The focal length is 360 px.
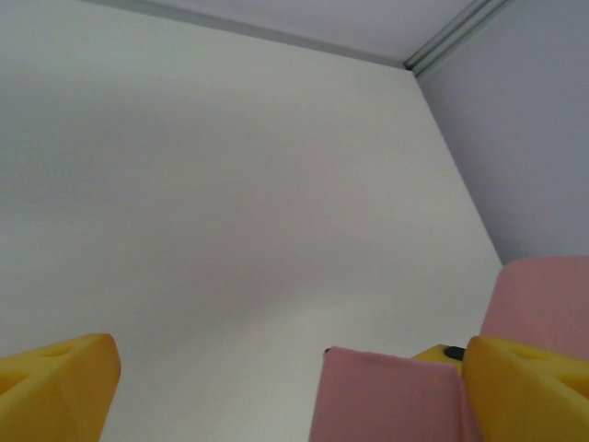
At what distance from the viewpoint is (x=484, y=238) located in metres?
0.612

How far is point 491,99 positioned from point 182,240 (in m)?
0.597

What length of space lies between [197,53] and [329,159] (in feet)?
0.661

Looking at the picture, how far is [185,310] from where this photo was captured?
297 mm

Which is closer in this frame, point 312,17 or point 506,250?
point 312,17

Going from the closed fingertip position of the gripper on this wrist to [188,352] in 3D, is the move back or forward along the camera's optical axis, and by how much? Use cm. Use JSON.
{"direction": "forward", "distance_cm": 19.3}

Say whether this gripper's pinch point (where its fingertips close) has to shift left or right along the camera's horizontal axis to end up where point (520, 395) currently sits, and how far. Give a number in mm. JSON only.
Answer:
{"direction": "right", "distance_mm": 45}

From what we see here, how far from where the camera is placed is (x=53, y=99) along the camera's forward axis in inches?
11.90

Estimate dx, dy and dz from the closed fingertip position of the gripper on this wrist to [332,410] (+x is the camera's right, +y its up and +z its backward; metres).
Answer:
(0.008, -0.013, 0.002)

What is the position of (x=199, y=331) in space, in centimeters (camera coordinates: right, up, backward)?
(-7.6, -9.1, -29.6)

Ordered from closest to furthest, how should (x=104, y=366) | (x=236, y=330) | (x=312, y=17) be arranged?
1. (x=104, y=366)
2. (x=236, y=330)
3. (x=312, y=17)

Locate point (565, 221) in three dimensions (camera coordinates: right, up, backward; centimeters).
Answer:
(43.2, -0.1, -56.3)

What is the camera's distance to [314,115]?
19.11 inches

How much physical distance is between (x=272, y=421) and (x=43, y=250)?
0.223m

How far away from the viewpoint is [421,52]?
2.324 ft

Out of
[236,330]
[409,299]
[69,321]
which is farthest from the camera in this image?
[409,299]

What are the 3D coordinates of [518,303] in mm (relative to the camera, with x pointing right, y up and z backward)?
(66, -24, -104)

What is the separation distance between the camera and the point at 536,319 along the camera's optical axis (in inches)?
3.90

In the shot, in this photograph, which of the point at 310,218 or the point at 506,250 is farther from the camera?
the point at 506,250

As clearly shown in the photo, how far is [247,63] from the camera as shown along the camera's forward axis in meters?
0.451

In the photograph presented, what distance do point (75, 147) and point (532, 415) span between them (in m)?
0.337

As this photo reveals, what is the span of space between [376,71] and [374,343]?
1.509 feet

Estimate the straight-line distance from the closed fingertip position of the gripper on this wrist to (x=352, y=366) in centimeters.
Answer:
1.5

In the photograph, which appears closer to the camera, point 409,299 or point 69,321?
point 69,321

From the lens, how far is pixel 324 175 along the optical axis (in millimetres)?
451

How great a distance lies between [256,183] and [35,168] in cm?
19.5

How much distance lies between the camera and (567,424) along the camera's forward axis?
0.062 m
